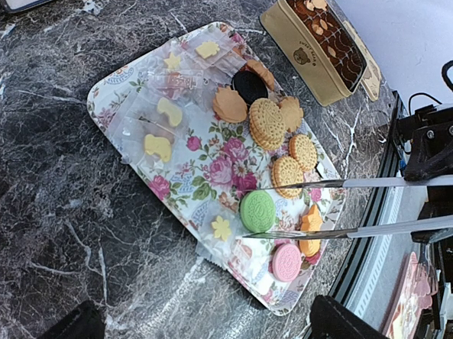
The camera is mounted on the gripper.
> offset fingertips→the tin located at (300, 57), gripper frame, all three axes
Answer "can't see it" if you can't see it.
In the tool frame, the tin located at (300, 57) is offset from the fingertips by 14 centimeters to the right, 11 centimeters up and 32 centimeters forward.
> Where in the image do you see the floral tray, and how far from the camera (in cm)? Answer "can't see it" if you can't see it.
(208, 169), 25 centimeters
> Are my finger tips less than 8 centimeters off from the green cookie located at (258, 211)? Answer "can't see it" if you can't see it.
no
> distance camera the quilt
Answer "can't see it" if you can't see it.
can't see it
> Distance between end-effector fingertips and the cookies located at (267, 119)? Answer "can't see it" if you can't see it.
Measured from the fingertips, the cookies located at (267, 119) is 22 centimeters away.
